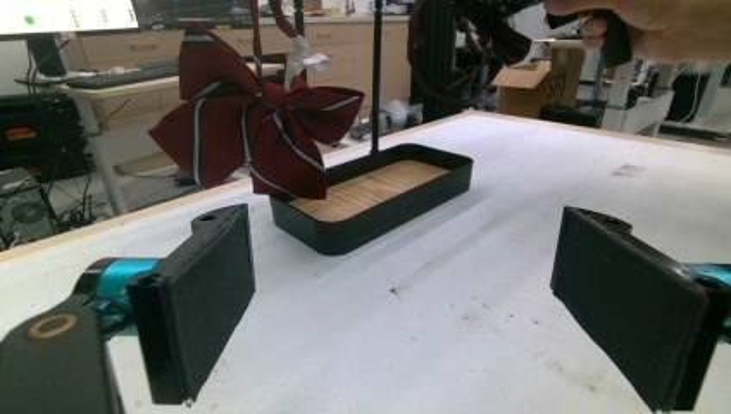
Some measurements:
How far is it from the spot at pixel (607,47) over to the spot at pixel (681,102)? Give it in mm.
3097mm.
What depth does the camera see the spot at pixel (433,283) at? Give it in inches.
10.2in.
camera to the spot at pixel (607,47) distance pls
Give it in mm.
356mm.
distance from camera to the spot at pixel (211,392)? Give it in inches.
7.3in.
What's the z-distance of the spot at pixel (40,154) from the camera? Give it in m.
2.116m.
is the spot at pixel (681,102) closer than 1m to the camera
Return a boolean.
False
